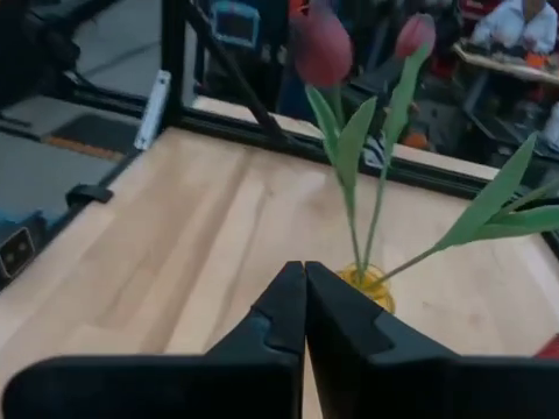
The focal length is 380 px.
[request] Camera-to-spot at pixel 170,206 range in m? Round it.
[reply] 0.55
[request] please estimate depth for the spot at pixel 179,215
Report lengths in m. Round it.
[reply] 0.53
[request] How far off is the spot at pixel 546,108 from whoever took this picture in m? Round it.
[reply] 3.05
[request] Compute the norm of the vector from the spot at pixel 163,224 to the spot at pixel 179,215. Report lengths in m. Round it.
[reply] 0.03
